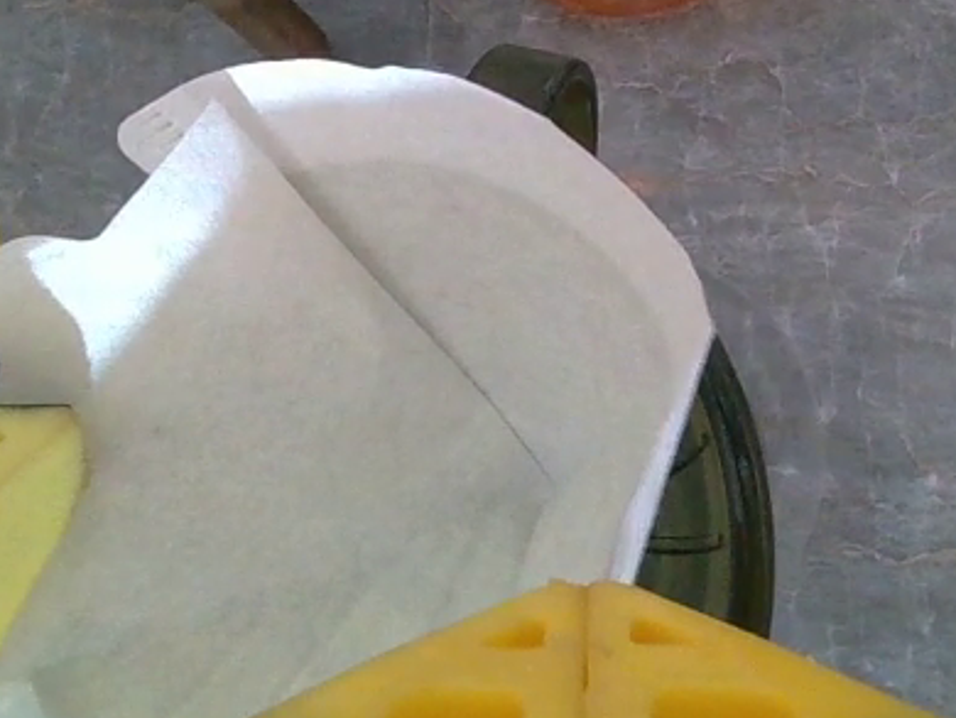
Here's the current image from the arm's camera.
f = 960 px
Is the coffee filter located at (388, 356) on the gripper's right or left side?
Left
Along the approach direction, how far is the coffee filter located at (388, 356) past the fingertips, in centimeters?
5 cm
